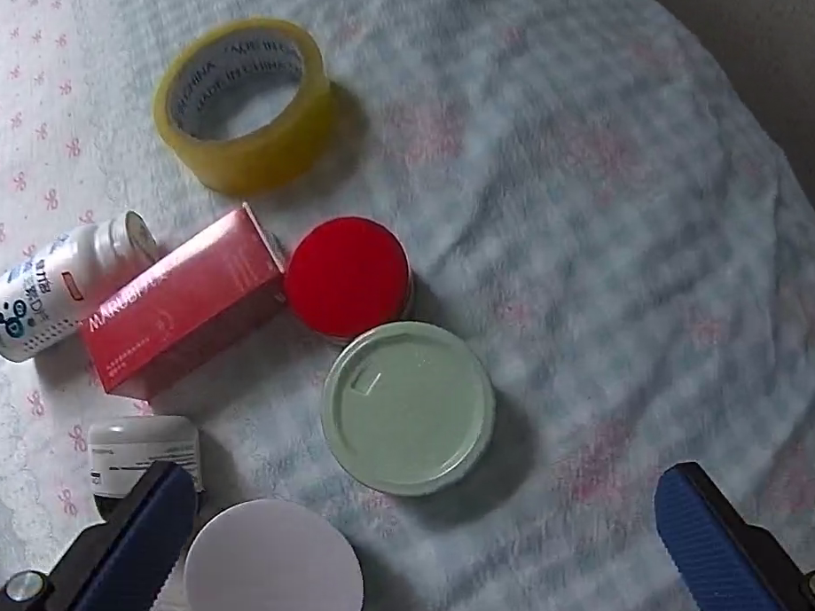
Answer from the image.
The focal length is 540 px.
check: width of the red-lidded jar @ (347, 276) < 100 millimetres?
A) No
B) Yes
B
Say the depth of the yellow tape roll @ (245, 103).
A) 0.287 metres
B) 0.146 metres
A
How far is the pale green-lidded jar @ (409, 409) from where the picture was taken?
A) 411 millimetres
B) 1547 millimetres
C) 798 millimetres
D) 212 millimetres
D
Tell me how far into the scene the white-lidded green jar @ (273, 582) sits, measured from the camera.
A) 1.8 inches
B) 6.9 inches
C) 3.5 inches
B
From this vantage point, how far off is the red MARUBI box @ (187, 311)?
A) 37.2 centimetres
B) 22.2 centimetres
B
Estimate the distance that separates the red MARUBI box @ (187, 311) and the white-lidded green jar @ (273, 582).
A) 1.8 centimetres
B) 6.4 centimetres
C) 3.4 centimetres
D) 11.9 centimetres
D
